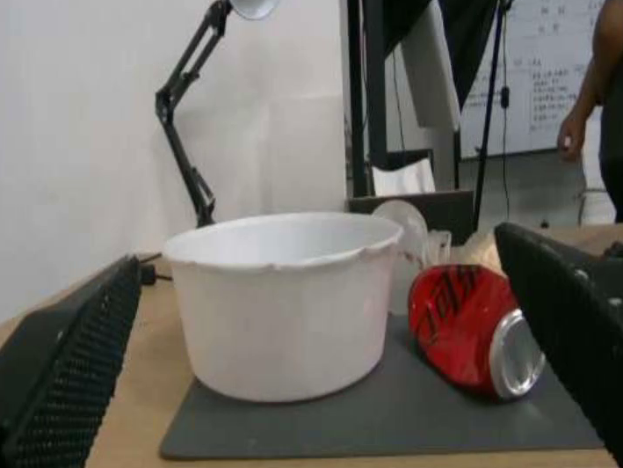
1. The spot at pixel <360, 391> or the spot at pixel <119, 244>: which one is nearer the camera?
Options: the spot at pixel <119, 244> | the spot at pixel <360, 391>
the spot at pixel <360, 391>
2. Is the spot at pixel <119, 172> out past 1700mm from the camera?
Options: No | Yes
No
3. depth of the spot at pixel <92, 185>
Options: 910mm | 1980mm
910mm
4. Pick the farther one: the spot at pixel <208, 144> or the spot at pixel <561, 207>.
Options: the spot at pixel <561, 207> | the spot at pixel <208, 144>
the spot at pixel <561, 207>
